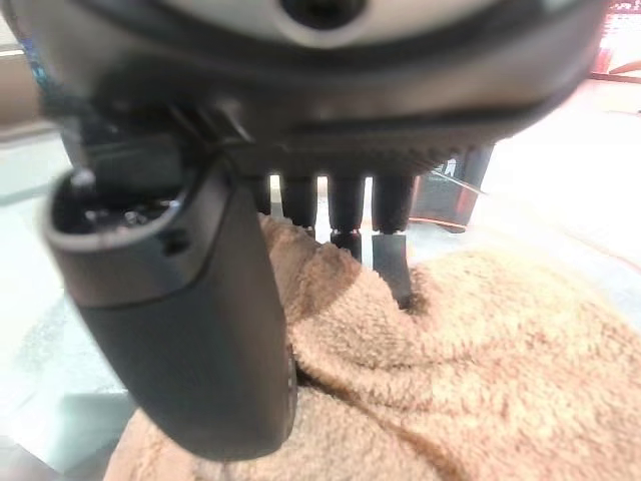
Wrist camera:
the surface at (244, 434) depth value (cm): 6.1
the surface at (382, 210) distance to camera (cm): 11.0
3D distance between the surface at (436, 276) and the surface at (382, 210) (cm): 3.7
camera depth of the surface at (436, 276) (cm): 8.1
